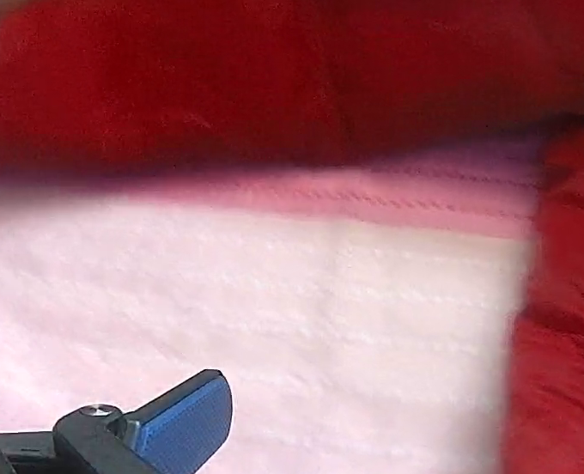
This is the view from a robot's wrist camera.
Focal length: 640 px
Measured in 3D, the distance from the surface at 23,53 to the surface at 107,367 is 18 cm.
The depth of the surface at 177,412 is 12 cm.
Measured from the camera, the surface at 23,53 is 30 cm away.
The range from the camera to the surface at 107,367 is 21 cm.
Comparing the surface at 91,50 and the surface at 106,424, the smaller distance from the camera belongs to the surface at 106,424.
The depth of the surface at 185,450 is 12 cm.
